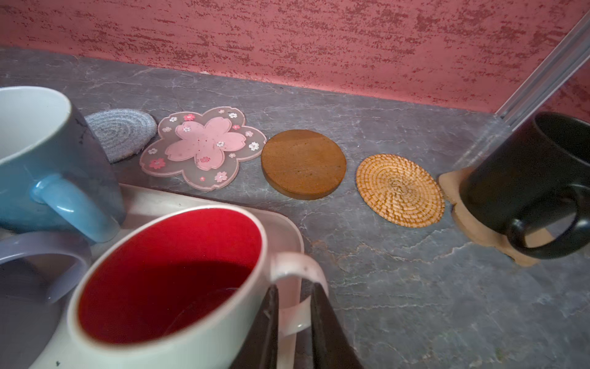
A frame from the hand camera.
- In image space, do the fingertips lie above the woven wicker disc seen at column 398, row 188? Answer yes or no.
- No.
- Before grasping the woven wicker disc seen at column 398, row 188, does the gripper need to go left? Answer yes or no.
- no
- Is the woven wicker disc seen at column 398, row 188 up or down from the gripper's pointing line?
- You'd move down.
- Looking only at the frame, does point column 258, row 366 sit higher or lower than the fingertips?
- In the frame, point column 258, row 366 appears lower than the fingertips.
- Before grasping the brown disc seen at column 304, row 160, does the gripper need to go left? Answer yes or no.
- no
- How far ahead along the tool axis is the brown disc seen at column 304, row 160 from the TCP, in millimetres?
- 185 mm in the pointing direction.
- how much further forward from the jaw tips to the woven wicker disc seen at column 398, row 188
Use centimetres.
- Around 16.6 cm forward.
